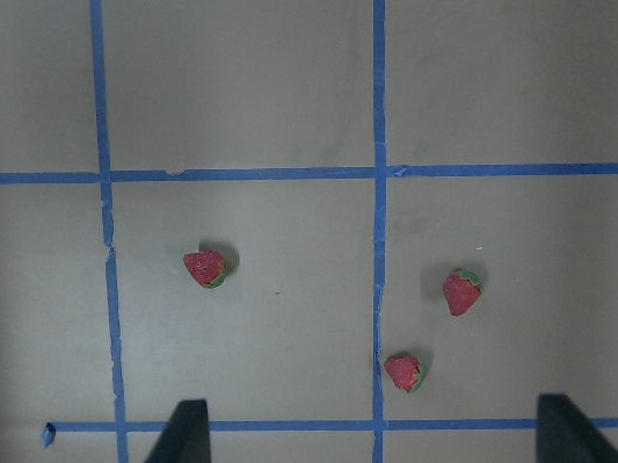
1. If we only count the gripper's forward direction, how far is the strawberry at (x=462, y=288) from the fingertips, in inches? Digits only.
11.8
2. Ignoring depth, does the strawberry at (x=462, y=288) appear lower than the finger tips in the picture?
no
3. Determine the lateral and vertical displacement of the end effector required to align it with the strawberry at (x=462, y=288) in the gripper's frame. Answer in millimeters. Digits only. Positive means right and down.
[+99, +36]
